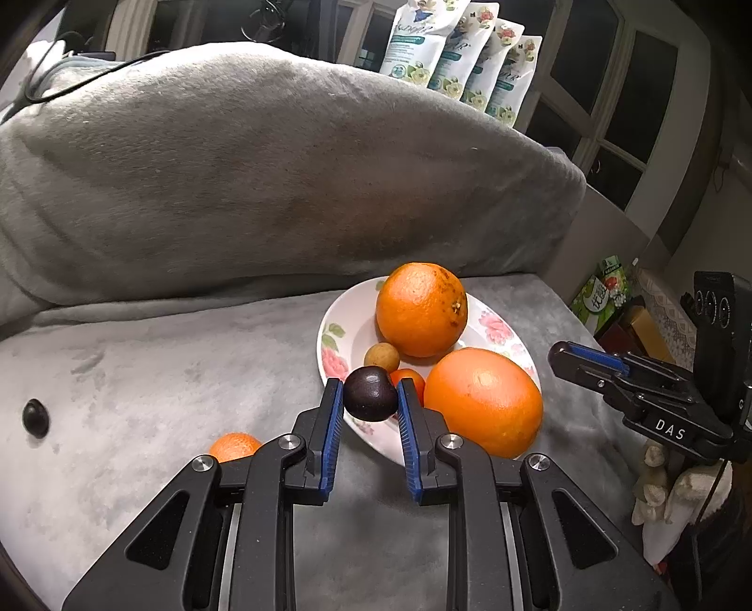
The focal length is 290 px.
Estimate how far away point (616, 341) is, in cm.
55.8
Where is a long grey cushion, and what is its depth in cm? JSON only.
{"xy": [137, 397], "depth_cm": 14.1}
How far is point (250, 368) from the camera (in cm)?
18.8
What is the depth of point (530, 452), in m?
0.187
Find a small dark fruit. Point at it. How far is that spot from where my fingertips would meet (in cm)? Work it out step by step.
Where the fingertips would meet: at (370, 387), depth ~ 13.1 cm
Small dark fruit: at (369, 397), depth ~ 11.2 cm
Ahead = object depth - fingertip depth = 11.2 - 13.1 = -1.9 cm
Right of the fingertips ~ 0.0 cm
Down from the fingertips ~ -0.1 cm
Total distance = sqrt(ahead**2 + right**2 + down**2) = sqrt((-1.9)**2 + 0.0**2 + (-0.1)**2) = 1.9 cm
